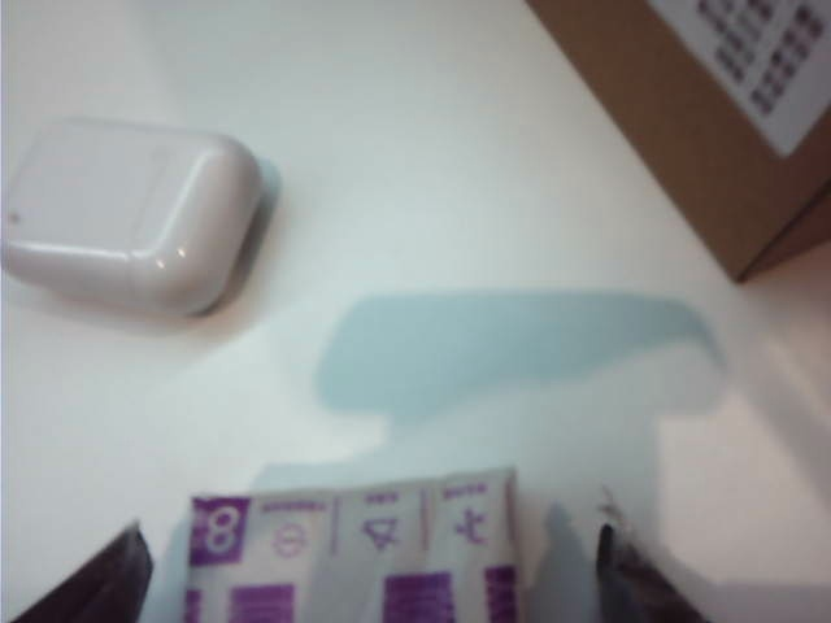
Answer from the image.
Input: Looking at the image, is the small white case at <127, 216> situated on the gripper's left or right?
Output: Left.
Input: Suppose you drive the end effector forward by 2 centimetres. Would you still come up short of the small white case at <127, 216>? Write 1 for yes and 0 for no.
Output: 1
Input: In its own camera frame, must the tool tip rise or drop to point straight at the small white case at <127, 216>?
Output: Up.
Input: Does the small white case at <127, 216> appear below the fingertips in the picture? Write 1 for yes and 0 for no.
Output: 0.
